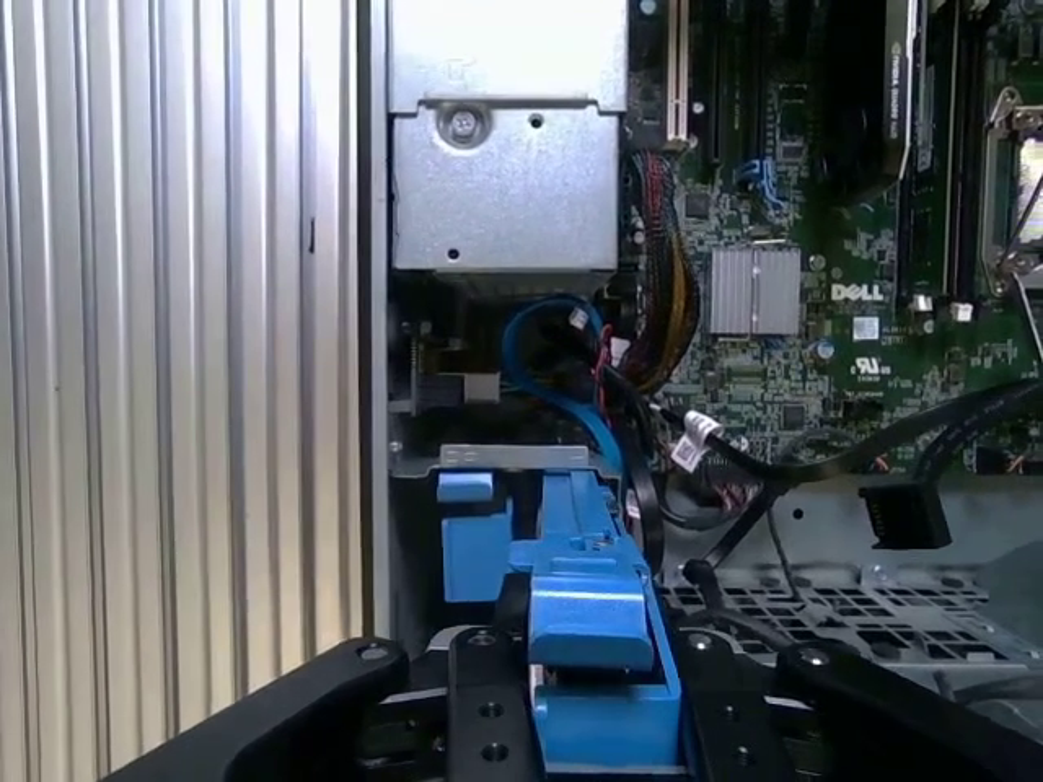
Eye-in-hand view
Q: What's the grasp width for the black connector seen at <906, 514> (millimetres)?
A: The real-world width of the black connector seen at <906, 514> is close to 14 millimetres.
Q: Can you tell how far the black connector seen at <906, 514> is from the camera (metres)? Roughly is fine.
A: From where the picture was taken, the black connector seen at <906, 514> is about 0.14 metres away.
